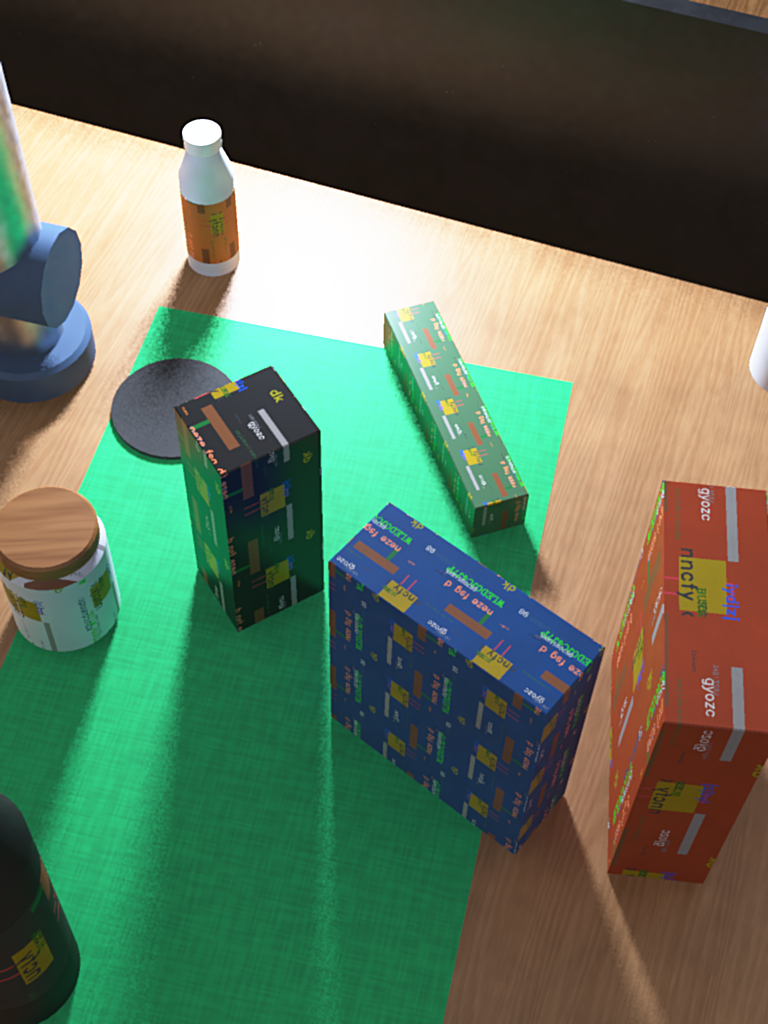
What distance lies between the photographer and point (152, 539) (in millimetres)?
1128

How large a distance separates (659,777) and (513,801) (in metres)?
0.11

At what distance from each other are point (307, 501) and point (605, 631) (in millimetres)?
249

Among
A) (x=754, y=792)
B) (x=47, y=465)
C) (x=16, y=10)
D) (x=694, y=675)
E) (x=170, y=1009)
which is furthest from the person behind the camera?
(x=16, y=10)

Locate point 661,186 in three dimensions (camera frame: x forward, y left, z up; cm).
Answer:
(134.8, -25.2, 29.6)

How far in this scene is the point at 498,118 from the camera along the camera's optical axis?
1.35 m

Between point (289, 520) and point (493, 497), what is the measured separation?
0.18 meters

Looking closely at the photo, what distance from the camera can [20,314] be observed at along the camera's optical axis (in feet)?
3.70

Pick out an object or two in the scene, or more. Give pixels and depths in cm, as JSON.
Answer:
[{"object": "box", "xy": [689, 683], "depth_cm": 82.1}, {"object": "jar", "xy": [57, 569], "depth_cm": 98.6}]

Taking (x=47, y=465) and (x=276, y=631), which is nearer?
(x=276, y=631)

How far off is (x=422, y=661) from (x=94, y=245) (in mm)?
602

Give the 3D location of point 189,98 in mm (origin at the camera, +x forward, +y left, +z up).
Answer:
(1465, 192, 408)

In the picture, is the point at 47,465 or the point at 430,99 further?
the point at 430,99

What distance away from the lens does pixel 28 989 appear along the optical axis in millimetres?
868

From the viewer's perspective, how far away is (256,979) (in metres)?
0.93

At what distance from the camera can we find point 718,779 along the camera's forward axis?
0.85m

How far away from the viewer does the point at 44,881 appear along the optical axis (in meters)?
0.82

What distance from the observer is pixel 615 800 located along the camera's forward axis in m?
0.97
